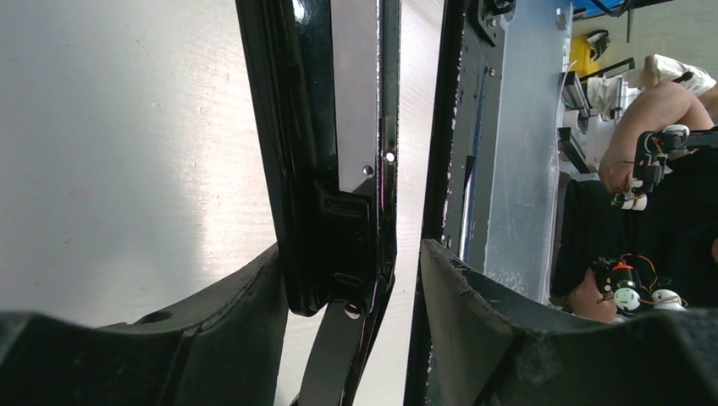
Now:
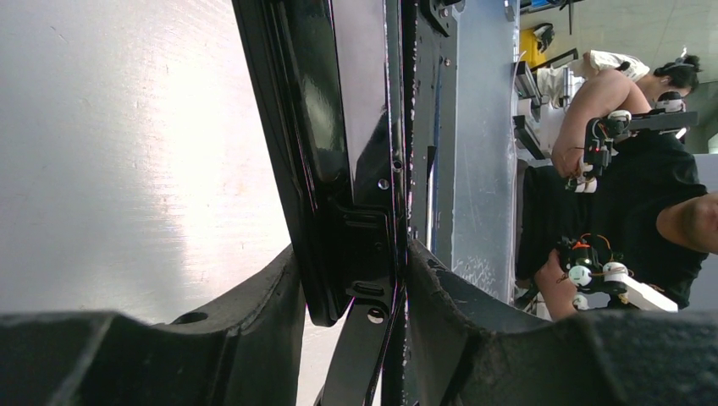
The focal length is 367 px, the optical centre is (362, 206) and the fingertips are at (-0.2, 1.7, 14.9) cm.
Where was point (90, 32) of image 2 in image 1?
[166, 44]
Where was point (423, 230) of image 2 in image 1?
[457, 239]
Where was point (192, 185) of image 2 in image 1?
[242, 184]
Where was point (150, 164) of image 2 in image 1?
[207, 163]
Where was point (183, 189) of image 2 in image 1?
[234, 187]
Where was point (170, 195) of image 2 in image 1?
[223, 193]
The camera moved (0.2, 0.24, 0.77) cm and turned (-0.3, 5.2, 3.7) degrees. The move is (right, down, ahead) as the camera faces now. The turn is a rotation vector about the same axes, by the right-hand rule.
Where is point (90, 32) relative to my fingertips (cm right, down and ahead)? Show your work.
In image 1: (166, 44)
Lens distortion: small
With the camera's turn undone = (166, 44) rotated by (0.3, -5.2, -3.7) degrees = (109, 47)
Disparity in x = 109 - 90 = 19 px
Pixels from centre = 109 - 362 = -253 px
Depth = (focal length · move right - pixels from centre · move ahead) / disparity = (367 · 0.2 - (-253) · 0.77) / 19 = (73.4 - (-194.81)) / 19 = 268.21 / 19 = 14.1 cm
Right of the camera ≈ -10.6 cm
Down from the camera ≈ -6.8 cm
Offset = (right, down, depth) - fingertips = (-10.6, -6.8, 14.1) - (-0.2, 1.7, 14.9) = (-10.4, -8.5, -0.8) cm
Is that point where the fingertips would close? no
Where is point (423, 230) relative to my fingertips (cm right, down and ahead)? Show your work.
In image 1: (457, 239)
Lens distortion: small
With the camera's turn undone = (457, 239) rotated by (0.3, -5.2, -3.7) degrees = (424, 231)
Disparity in x = 424 - 423 = 1 px, too small to triangulate
Depth by eye ≈ 39.3 cm
Right of the camera = (x - centre x) · depth / focal length = (423 - 362) · 39.3 / 367 = 6.5 cm
Down from the camera = (y - centre y) · depth / focal length = (230 - 206) · 39.3 / 367 = 2.6 cm
Offset = (right, down, depth) - fingertips = (6.5, 2.6, 39.3) - (-0.2, 1.7, 14.9) = (6.7, 0.9, 24.4) cm
Is that point where the fingertips would close? no
